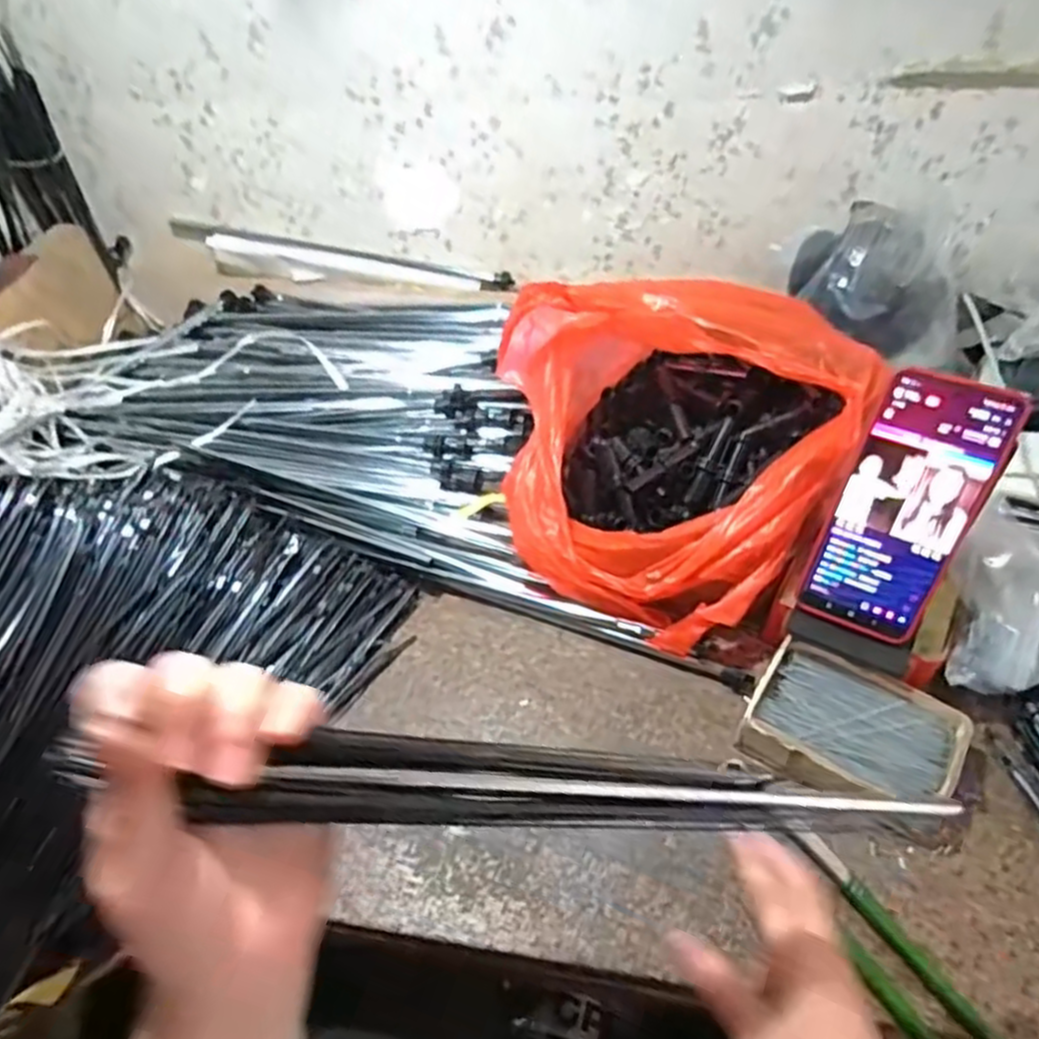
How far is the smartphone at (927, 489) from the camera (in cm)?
44.6
